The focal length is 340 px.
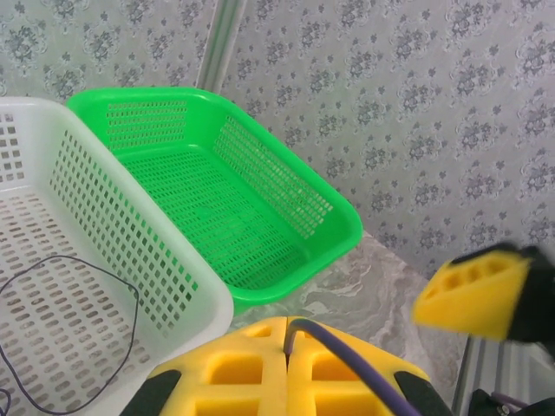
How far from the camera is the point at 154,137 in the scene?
544 mm

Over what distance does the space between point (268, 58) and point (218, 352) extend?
0.718 m

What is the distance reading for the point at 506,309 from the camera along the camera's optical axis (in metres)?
0.190

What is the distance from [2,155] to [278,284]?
13.26 inches

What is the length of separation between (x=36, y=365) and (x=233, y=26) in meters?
0.677

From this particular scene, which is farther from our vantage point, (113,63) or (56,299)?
(113,63)

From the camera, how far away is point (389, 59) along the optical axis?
0.577m

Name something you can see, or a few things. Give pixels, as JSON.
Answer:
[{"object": "purple cable", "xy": [347, 356]}]

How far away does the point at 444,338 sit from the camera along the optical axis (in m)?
0.503

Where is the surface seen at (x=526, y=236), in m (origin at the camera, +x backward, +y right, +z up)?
(-0.551, 0.401, -0.045)

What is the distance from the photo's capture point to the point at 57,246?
36.6cm

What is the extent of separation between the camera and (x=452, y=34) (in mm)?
516

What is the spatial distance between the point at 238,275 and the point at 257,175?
18.6cm

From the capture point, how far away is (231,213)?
0.516 m

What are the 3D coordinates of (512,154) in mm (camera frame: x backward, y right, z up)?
(-526, 360, 84)

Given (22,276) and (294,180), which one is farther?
(294,180)

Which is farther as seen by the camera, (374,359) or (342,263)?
(342,263)

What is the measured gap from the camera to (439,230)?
2.053ft
